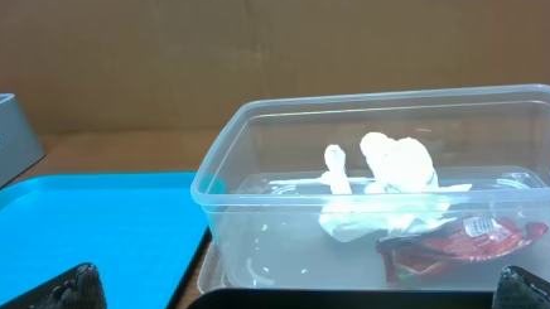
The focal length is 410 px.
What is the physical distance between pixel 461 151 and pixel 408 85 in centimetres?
18.2

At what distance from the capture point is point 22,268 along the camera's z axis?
1.373 feet

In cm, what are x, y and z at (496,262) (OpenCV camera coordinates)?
(15.6, 7.7, 28.3)

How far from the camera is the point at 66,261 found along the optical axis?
41.8cm

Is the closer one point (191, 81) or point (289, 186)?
point (289, 186)

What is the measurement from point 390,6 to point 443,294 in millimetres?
397

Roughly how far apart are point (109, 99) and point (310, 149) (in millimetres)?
401

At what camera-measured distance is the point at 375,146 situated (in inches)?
13.72

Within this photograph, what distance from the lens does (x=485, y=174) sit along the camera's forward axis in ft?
1.406

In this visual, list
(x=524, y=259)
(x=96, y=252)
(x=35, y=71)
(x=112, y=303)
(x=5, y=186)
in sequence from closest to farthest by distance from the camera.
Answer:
(x=524, y=259), (x=112, y=303), (x=96, y=252), (x=5, y=186), (x=35, y=71)

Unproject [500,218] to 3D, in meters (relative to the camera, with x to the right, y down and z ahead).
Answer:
(0.147, 0.042, 0.260)

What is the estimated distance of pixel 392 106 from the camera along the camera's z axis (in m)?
0.416

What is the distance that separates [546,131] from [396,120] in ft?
0.466

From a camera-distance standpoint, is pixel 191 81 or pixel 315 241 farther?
pixel 191 81

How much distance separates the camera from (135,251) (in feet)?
1.367

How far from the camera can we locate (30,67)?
27.16 inches

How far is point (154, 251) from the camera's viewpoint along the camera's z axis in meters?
0.412

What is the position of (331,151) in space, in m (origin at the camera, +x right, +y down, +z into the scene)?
(0.061, -0.003, 0.439)

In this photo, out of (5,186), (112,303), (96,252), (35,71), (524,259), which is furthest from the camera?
(35,71)

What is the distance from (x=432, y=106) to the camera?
0.408 meters

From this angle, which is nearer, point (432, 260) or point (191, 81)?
point (432, 260)

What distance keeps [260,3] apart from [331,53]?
121 mm

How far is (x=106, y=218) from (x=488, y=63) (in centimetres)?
52.8
